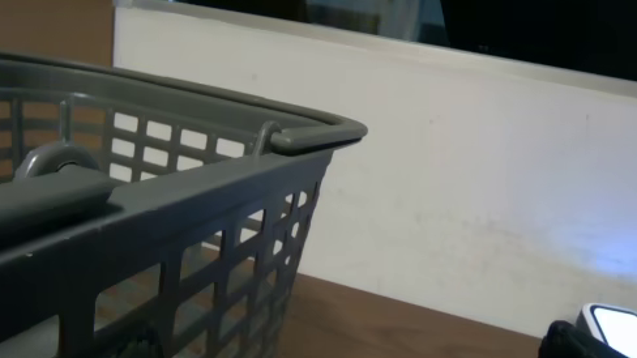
From where this photo was taken, how far away is pixel (550, 315)? In cm, please. Answer in JSON.
=> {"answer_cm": 58.3}
Report the point-to-point distance between pixel (533, 46) and pixel (127, 216). In cm, please. Answer in JSON.
=> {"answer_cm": 61.3}
At what distance from the camera does pixel (188, 42) appear? In cm, please. Answer in JSON.
=> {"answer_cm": 66.0}
What is the distance between the camera and pixel (188, 77)? In cm, please. Answer in JSON.
=> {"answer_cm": 67.1}
Please compute the straight-line distance between pixel (188, 42) and pixel (163, 171). In cm, please. Answer in JSON.
=> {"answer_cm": 35.7}
Okay, pixel (21, 260) versus pixel (127, 216): which one's closer to the camera? Answer in JSON.
=> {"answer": "pixel (21, 260)"}
